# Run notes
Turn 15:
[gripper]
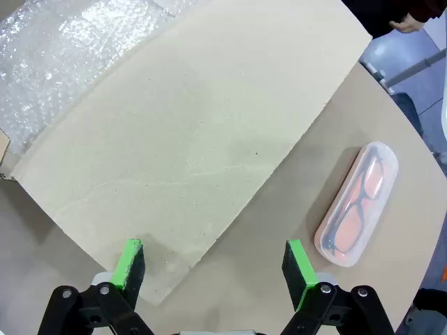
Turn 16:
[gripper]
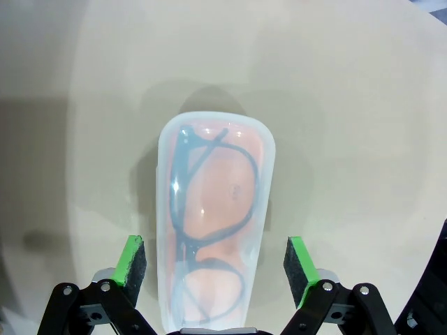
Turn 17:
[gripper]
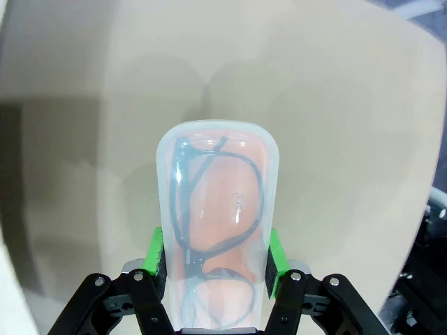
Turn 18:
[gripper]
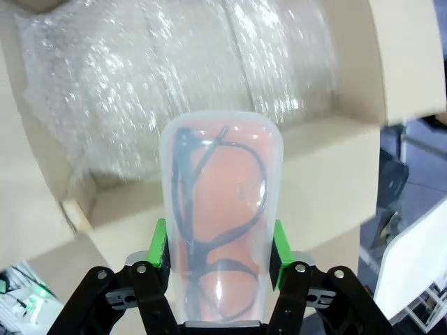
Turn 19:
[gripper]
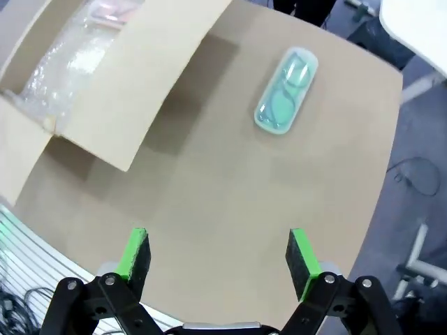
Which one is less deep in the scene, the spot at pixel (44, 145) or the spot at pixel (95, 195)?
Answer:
The spot at pixel (44, 145) is closer.
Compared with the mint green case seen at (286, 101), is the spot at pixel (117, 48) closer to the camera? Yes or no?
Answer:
Yes
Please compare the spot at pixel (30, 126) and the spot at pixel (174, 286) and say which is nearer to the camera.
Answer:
Going with the spot at pixel (30, 126).
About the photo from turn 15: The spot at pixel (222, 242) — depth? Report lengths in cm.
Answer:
Depth: 24.0 cm.
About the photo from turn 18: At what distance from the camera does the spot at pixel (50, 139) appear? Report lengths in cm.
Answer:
Around 20.0 cm.
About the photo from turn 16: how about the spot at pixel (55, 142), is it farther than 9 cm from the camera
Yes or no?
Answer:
Yes
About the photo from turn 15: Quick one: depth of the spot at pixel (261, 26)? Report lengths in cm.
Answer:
The depth is 15.9 cm.
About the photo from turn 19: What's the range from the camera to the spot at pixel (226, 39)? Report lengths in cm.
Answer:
Depth: 41.4 cm.
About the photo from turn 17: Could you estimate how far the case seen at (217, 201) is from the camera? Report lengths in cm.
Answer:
12.4 cm.
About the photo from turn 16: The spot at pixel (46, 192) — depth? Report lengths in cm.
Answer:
The spot at pixel (46, 192) sits about 14.9 cm away.
